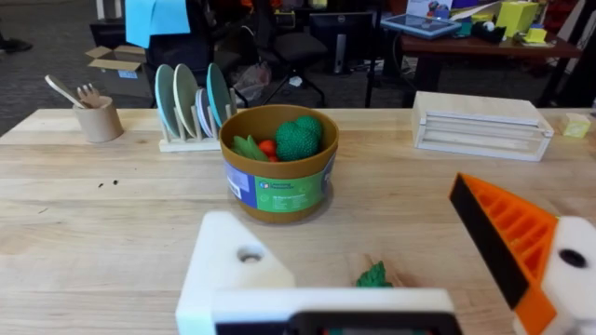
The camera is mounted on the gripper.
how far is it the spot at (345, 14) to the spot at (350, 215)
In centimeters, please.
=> I get 296.2 cm.
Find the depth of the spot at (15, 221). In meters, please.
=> It's roughly 0.413 m from the lens.
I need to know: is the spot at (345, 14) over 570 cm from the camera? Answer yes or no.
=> no
